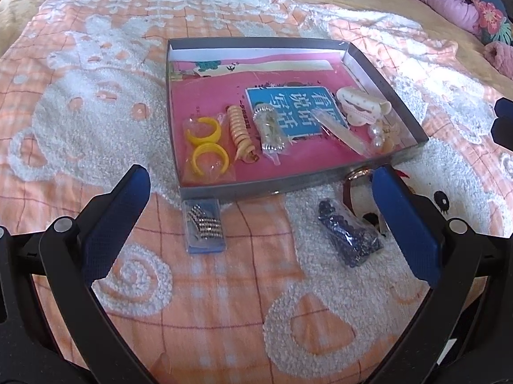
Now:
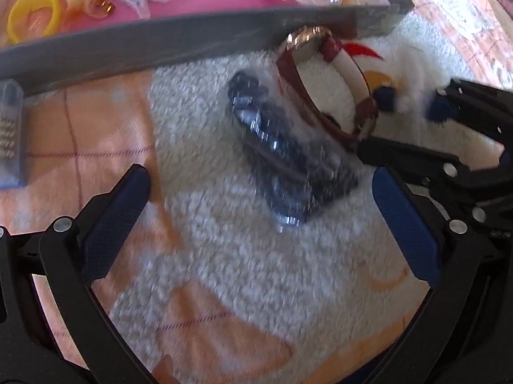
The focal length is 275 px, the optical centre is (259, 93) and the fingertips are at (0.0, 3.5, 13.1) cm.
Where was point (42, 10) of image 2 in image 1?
[212, 153]
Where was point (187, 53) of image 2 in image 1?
[301, 186]
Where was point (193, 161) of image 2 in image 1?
[310, 238]
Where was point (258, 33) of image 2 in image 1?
[337, 175]
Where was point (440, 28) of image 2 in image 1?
[453, 143]
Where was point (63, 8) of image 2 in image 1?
[231, 158]
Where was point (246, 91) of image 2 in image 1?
[325, 210]
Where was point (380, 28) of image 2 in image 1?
[407, 156]
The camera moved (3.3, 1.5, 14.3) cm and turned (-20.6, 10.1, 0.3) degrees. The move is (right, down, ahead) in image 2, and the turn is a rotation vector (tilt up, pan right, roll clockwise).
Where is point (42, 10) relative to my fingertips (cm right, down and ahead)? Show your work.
Same point in image 1: (212, 153)
Lens distortion: too large to triangulate
Depth ≈ 11.4 cm
Right of the camera ≈ -12.3 cm
Down from the camera ≈ -4.7 cm
Offset = (right, down, depth) - fingertips = (-12.3, -4.7, 11.4) - (0.0, 3.5, 13.1) = (-12.3, -8.2, -1.7) cm
Would the fingertips close on that exact spot? no
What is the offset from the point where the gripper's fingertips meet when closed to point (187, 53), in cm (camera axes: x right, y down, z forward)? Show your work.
Same point in image 1: (301, 186)
Lens distortion: too large to triangulate
Depth ≈ 13.4 cm
Right of the camera = (x - centre x) * depth / focal length = (187 - 259) * 13.4 / 275 = -3.5 cm
Down from the camera = (y - centre y) * depth / focal length = (53 - 93) * 13.4 / 275 = -1.9 cm
Offset = (right, down, depth) - fingertips = (-3.5, -1.9, 13.4) - (0.0, 3.5, 13.1) = (-3.5, -5.4, 0.3) cm
Would the fingertips close on that exact spot? no
